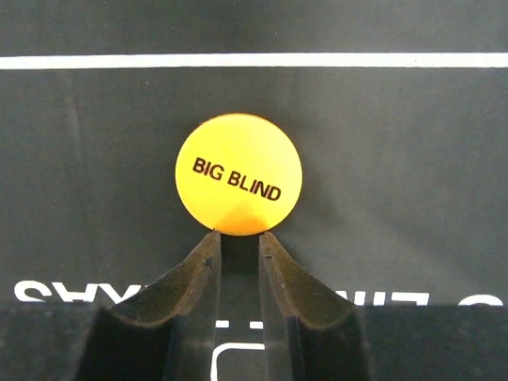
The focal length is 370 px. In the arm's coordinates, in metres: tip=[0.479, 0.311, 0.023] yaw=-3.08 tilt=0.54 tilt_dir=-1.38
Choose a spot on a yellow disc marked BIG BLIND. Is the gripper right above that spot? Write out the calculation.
Yellow disc marked BIG BLIND: at (238, 174)
Spot straight below the gripper: (239, 238)
Error right in the image: about 0.001 m
Error up in the image: about 0.030 m
Image right, in the arm's axes = (cos(yaw), sin(yaw)) = (cos(-3.08), sin(-3.08)) = (-0.998, -0.062)
Image up, in the arm's axes = (-sin(yaw), cos(yaw)) = (0.062, -0.998)
Move = error right * image right + error up * image up = 0.001 * (-0.998, -0.062) + 0.030 * (0.062, -0.998) = (0.001, -0.030) m
Target = tip + move = (0.479, 0.311) + (0.001, -0.030) = (0.480, 0.281) m
Length of the move = sqrt(0.001^2 + (-0.030)^2) = 0.030 m
Lined up (within 0.02 m)? 0.030 >= 0.02, so no
